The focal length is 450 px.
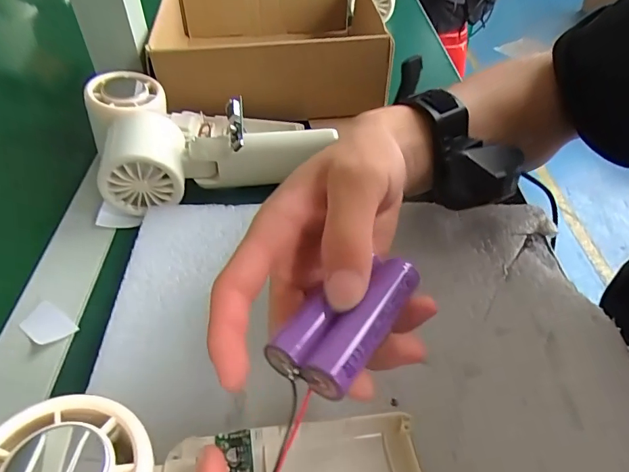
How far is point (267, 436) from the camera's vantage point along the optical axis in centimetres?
19.4

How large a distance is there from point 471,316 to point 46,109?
1114 mm

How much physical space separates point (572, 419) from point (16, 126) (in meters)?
1.269

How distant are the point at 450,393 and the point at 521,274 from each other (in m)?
0.097

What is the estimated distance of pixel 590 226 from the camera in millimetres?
1398

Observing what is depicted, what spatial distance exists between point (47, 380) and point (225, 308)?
136 millimetres

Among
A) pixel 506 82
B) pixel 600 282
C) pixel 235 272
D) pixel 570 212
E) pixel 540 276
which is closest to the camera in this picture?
pixel 235 272

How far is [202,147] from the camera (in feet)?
0.989

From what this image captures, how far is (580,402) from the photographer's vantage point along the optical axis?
21.8 cm

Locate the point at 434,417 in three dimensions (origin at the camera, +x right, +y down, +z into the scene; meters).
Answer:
(0.058, 0.088, 0.216)

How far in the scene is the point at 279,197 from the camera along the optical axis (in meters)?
0.194

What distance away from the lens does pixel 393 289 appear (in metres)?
0.183

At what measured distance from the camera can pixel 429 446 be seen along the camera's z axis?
0.208 meters

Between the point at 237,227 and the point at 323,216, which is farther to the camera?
the point at 237,227

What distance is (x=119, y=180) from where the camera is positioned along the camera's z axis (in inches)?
11.53

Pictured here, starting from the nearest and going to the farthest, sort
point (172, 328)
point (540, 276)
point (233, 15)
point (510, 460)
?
1. point (510, 460)
2. point (172, 328)
3. point (540, 276)
4. point (233, 15)

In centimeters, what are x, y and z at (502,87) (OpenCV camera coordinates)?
(13.5, -10.6, 32.0)

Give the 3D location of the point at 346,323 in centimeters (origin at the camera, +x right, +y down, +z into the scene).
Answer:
(1.2, 3.4, 17.1)

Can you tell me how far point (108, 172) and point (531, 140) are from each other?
0.970 ft

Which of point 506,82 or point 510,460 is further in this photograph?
point 506,82

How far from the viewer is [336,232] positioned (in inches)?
6.90

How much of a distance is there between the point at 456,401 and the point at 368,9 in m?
0.469

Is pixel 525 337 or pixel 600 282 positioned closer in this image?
pixel 525 337
